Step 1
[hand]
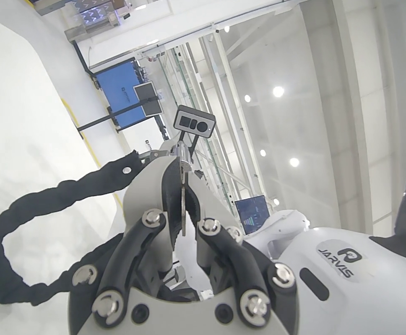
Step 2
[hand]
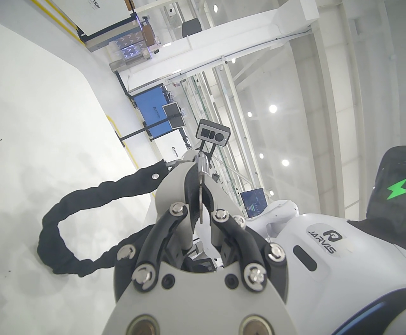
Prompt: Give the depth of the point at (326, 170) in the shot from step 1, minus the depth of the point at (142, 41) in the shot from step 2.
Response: 1.68 m

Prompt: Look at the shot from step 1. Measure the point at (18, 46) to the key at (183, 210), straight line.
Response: 0.65 m

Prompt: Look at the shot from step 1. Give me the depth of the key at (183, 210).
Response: 0.12 m

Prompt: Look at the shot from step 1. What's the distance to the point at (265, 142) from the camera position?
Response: 5.38 m

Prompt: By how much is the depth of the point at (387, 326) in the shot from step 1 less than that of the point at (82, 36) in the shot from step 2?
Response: 2.03 m

